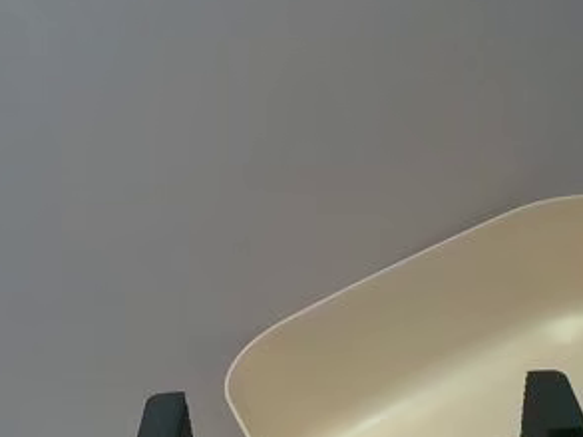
Need to know the nearer one: point (160, 34) or point (428, 434). Answer in a sentence.
=> Point (160, 34) is in front.
Estimate how far from the lens point (154, 221) is. [millimeters] Answer in a sentence.
=> The depth is 368 mm.
How do point (247, 396) and point (444, 338) compare, which is closer to the camera? Answer in a sentence.
=> Point (247, 396) is nearer.
Quick one: depth of point (508, 231), in millimeters? Answer in a sentence.
=> Point (508, 231) sits about 444 mm away.
Estimate depth: point (526, 362). [millimeters] Answer in a sentence.
=> That's 438 mm.
